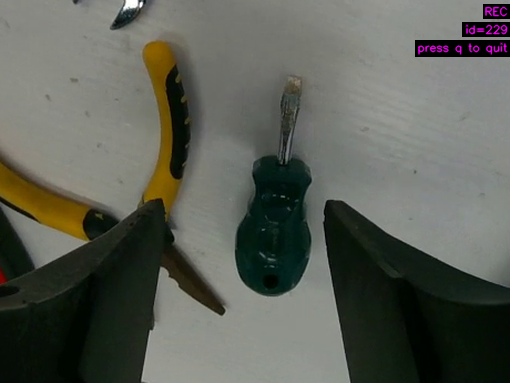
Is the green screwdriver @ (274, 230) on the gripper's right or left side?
right

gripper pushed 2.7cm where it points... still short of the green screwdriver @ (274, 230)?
No

